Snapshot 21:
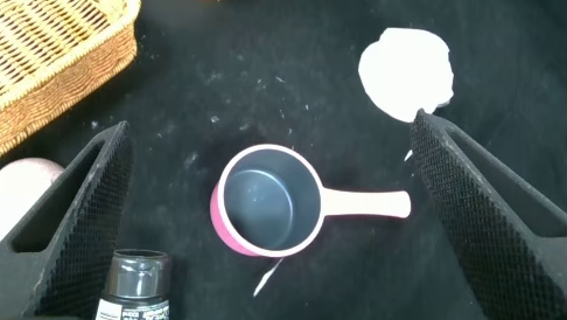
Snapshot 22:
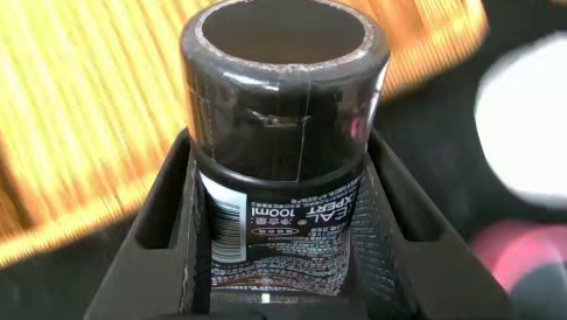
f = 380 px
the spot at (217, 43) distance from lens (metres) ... 0.083
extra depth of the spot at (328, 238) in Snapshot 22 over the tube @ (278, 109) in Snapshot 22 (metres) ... 0.031
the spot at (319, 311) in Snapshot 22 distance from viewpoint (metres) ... 0.313
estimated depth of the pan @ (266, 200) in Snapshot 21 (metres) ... 0.347
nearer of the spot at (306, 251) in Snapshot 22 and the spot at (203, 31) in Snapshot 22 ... spot at (203, 31) in Snapshot 22
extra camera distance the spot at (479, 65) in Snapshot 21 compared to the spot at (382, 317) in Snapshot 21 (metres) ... 0.151
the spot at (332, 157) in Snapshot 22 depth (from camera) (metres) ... 0.090
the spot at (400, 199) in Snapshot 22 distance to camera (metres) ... 0.098
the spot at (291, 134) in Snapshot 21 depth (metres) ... 0.380
